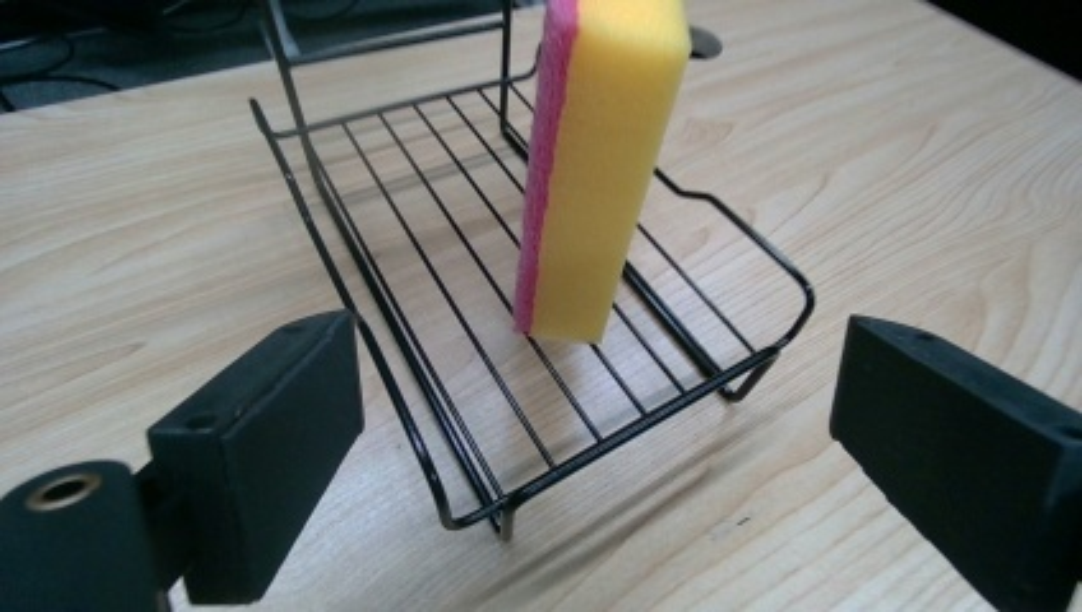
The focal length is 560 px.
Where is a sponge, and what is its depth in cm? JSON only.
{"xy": [618, 42], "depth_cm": 11.0}
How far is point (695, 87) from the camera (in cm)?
36.7
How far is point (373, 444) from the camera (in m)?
0.201
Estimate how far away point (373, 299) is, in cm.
23.9
